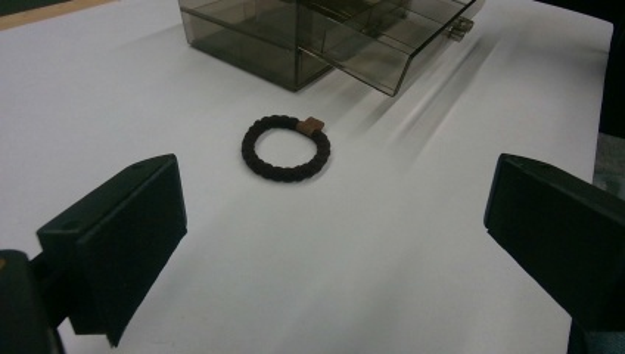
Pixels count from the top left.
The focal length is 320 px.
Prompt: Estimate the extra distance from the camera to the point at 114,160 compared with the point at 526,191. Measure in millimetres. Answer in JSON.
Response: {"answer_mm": 132}

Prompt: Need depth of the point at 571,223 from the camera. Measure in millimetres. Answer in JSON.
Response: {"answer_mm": 62}

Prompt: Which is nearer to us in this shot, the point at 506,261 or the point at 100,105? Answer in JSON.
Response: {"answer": "point at 506,261"}

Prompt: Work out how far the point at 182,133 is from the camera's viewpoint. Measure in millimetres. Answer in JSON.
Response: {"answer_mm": 225}

